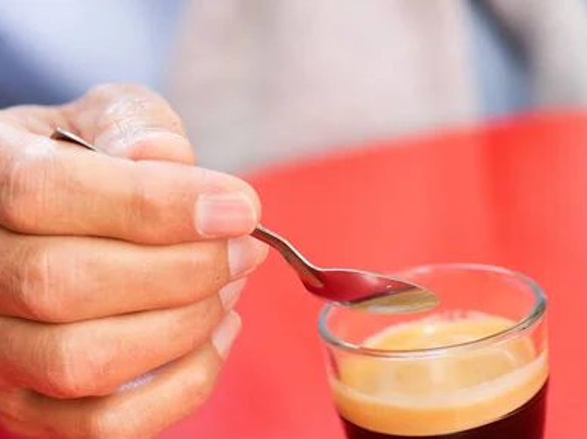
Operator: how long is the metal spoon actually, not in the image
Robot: 11.3 centimeters
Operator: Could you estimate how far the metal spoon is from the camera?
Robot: 45.8 centimeters
